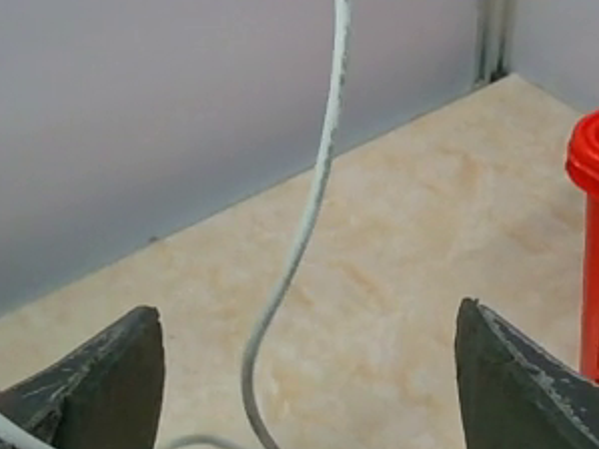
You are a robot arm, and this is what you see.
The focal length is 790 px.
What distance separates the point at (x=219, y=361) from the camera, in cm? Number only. 61.4
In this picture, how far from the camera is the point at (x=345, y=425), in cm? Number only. 56.3
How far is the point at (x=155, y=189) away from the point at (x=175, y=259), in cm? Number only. 9.0
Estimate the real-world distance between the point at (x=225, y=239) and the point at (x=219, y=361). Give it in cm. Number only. 13.7
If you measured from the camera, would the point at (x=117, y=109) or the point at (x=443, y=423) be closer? point at (x=443, y=423)
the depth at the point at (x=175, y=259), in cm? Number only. 70.0
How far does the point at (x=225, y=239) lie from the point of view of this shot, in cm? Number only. 71.5
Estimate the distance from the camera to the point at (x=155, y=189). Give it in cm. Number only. 75.6
